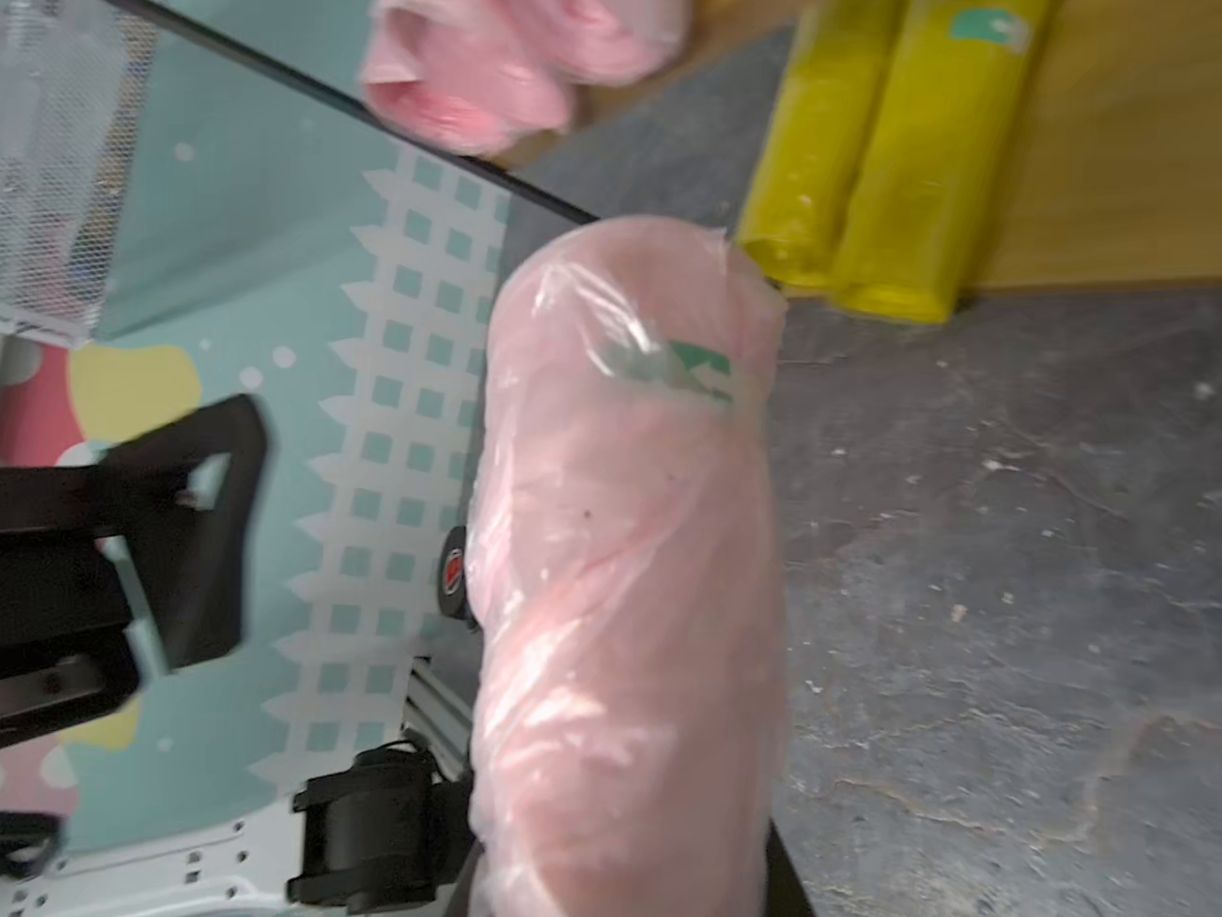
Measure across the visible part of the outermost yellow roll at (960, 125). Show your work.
Physical size: about 4.9 cm
Edge pixels: (881, 101), (1006, 139)
Apparent size = sqrt((1006 - 881)^2 + (139 - 101)^2) = 131 px
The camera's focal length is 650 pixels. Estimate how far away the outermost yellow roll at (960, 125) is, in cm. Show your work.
Depth = focal length * physical size / apparent size = 650 * 4.9 / 131 = 24.3 cm
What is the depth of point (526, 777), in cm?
7.6
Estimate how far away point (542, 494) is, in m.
0.090
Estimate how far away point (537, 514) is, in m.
0.089
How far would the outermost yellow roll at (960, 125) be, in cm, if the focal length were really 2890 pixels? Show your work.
Depth = focal length * physical size / apparent size = 2890 * 4.9 / 131 = 108.1 cm
